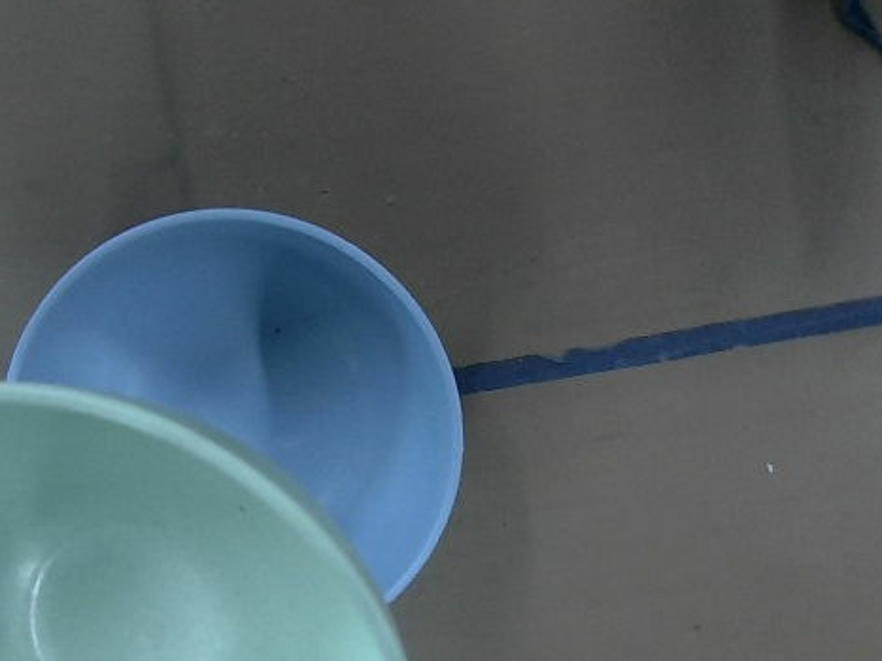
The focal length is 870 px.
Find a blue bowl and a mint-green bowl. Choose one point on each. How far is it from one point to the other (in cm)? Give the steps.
Blue bowl: at (242, 320), depth ≈ 29.3 cm
Mint-green bowl: at (57, 644), depth ≈ 20.2 cm
Gap in the image plane ≈ 9.3 cm
Depth gap = 29.3 − 20.2 = 9.1 cm
Distance = √(gap in the image plane² + depth gap²) = √(9.3² + 9.1²) = 13.0 cm
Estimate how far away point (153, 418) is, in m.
0.151
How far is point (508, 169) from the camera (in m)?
0.299
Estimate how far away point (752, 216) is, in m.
0.305
